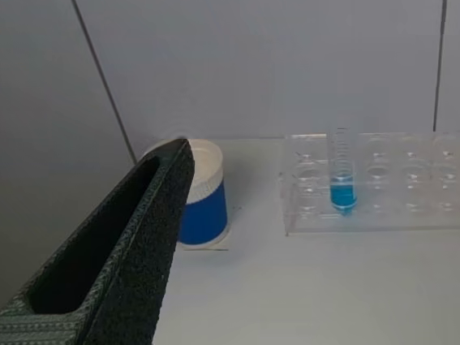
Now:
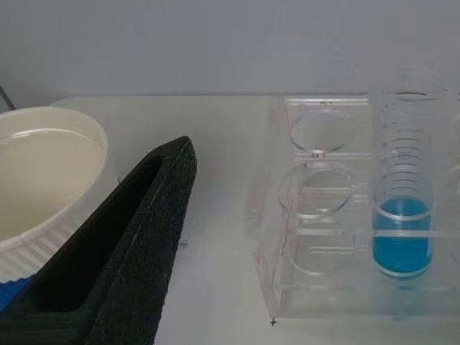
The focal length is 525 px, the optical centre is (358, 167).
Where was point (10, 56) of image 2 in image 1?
[135, 113]
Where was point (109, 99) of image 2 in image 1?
[187, 136]
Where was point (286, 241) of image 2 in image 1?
[291, 198]
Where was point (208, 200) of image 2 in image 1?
[248, 186]
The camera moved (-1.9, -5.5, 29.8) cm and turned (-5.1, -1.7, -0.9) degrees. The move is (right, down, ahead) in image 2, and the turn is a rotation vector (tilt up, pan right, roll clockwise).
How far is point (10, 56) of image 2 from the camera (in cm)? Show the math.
In image 1: (135, 113)
Lens distortion: small
With the camera's turn undone = (135, 113) rotated by (5.1, 1.7, 0.9) degrees = (152, 63)
Shift in x = 152 − 10 = 142 px
Pixels from centre = 152 − 358 = -206 px
Depth = (focal length × move right − pixels from centre × move ahead) ÷ shift = (525 × (-1.9) − (-206) × 29.8) ÷ 142 = (-997.5 − (-6138.8)) ÷ 142 = 5141.3 ÷ 142 = 36.2 cm
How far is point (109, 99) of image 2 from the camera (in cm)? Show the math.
In image 1: (187, 136)
Lens distortion: small
With the camera's turn undone = (187, 136) rotated by (5.1, 1.7, 0.9) degrees = (203, 87)
Shift in x = 203 − 109 = 94 px
Pixels from centre = 203 − 358 = -155 px
Depth = (focal length × move right − pixels from centre × move ahead) ÷ shift = (525 × (-1.9) − (-155) × 29.8) ÷ 94 = (-997.5 − (-4619)) ÷ 94 = 3621.5 ÷ 94 = 38.5 cm
